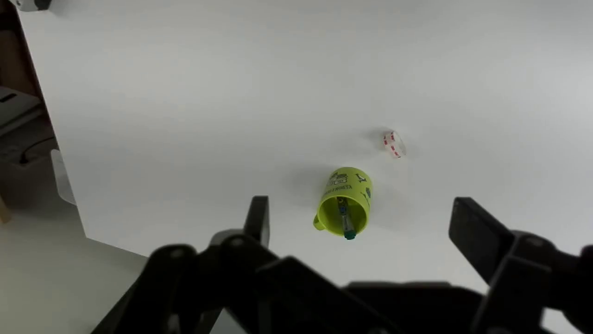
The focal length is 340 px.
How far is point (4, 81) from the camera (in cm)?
149.1
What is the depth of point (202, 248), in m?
0.851
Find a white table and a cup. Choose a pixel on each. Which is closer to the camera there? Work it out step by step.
White table: at (199, 139), depth: about 68.1 cm
Cup: at (348, 188), depth: about 55.9 cm
Depths: 55.9 < 68.1
Closer: cup
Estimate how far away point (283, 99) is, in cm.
59.0
